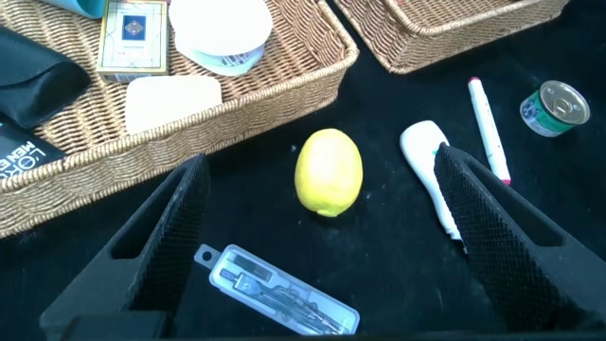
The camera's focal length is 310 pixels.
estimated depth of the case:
25.0 centimetres
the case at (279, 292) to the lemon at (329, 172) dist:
10.6 centimetres
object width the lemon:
6.0 centimetres
